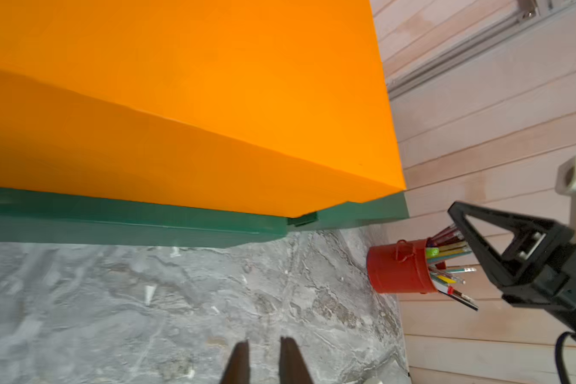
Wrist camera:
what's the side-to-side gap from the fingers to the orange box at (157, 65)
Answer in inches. left: 1.5
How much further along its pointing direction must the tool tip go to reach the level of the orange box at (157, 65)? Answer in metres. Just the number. 0.048
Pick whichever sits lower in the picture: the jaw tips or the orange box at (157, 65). the jaw tips
